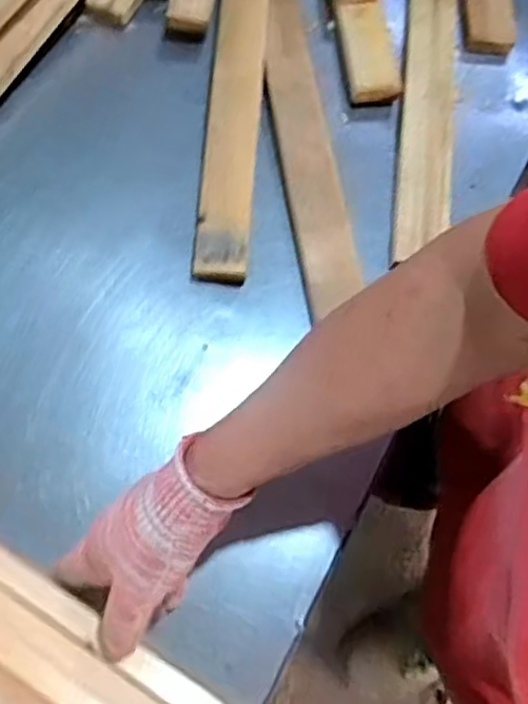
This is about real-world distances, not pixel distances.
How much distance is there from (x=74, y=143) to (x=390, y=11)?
411mm

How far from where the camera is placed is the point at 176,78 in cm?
73.2

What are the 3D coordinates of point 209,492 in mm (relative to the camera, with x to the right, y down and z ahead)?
(-36, 85, 449)

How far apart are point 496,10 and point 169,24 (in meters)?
0.396

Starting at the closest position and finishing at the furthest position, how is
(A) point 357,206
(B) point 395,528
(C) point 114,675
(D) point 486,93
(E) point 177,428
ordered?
(C) point 114,675
(E) point 177,428
(A) point 357,206
(D) point 486,93
(B) point 395,528

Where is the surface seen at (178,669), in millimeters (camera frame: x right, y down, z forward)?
(-61, 213, 508)

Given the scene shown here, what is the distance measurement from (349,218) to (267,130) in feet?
0.480

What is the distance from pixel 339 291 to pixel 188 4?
402 mm

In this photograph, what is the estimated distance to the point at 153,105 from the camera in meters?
0.721

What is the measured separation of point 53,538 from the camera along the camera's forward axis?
0.583 m

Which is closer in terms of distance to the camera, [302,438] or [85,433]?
[302,438]

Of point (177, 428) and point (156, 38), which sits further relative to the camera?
point (156, 38)

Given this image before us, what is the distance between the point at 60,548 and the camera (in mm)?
578

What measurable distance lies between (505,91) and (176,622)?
2.119ft

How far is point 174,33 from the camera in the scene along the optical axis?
74.5 cm

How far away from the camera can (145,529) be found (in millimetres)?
453

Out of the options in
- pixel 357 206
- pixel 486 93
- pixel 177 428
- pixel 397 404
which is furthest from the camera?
pixel 486 93

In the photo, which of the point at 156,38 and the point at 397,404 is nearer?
the point at 397,404

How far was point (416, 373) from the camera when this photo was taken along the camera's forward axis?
0.396 metres

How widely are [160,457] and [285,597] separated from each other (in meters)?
0.146

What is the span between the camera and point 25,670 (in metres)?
0.497

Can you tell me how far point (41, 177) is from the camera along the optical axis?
687 millimetres

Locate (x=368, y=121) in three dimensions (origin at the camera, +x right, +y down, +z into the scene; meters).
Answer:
(0.114, -0.257, 0.749)
